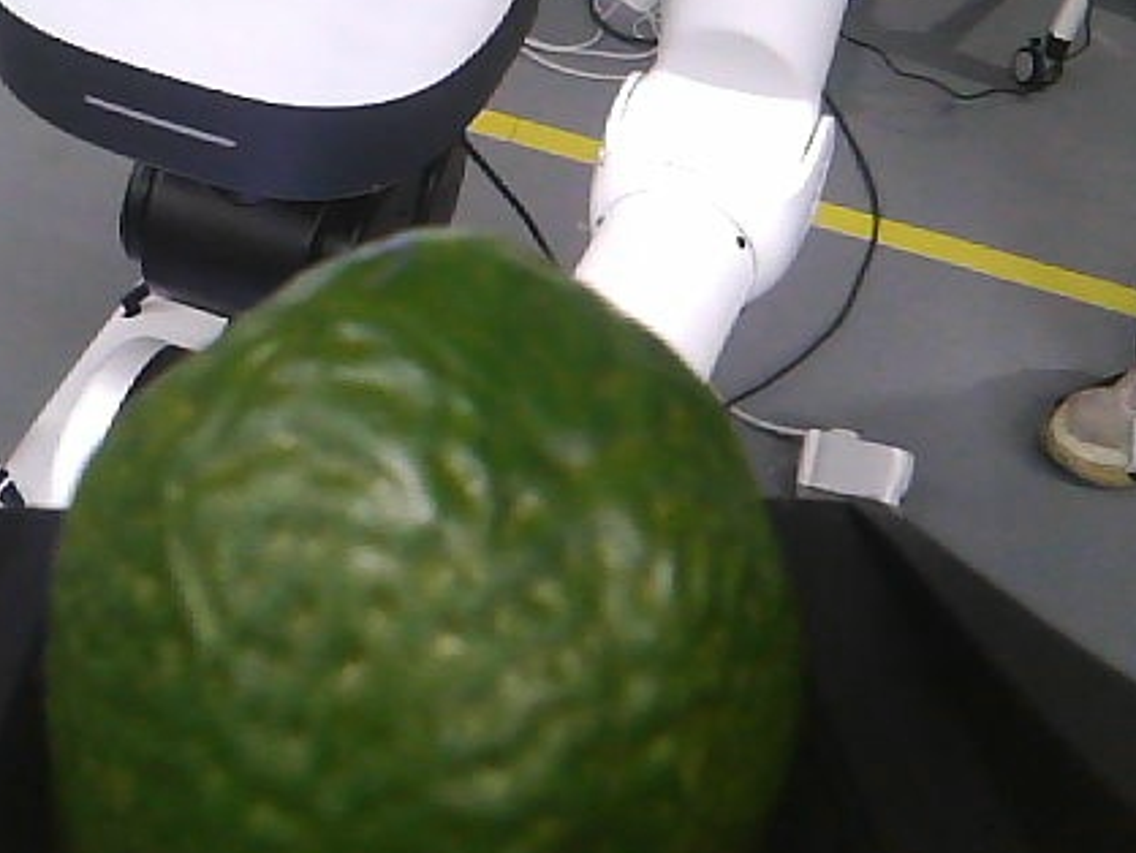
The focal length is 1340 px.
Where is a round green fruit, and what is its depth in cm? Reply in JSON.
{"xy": [422, 653], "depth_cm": 7.7}
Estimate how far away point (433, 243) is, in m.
0.10
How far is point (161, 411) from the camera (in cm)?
9.2
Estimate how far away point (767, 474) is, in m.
1.59
